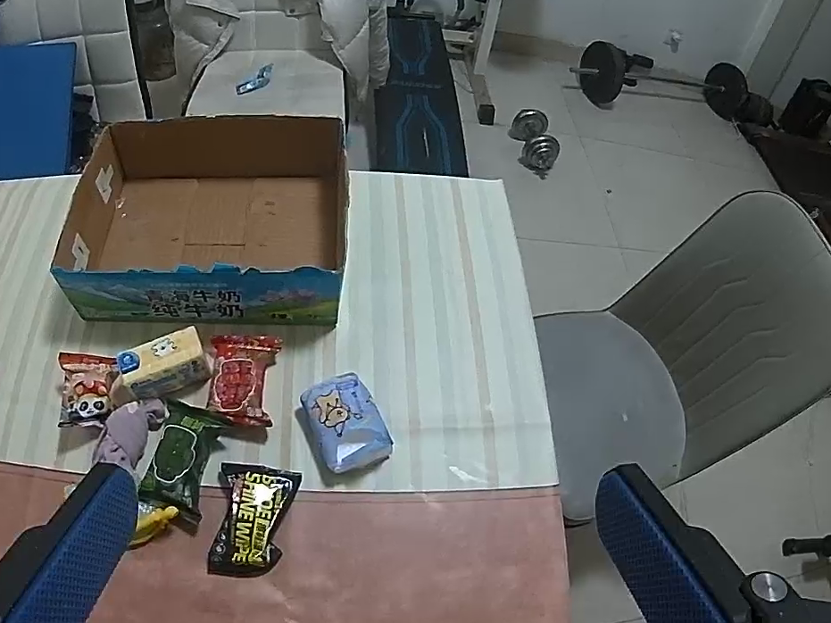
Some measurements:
To slide the red snack pack at column 238, row 358 to the horizontal centre of the photo, which way should it move, right or left?
right
If only the right half of the picture were kept, would the cardboard box at column 189, row 221 be cropped out?
yes
On a centred gripper, which side is a bumper pad against the red snack pack at column 238, row 358 least needed, right or left?
right
